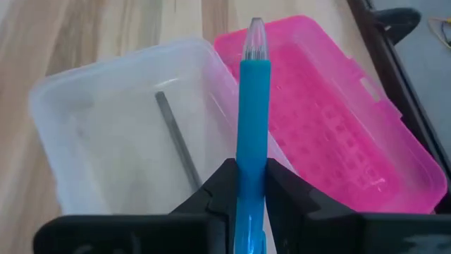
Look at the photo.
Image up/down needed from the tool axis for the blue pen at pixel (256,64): up
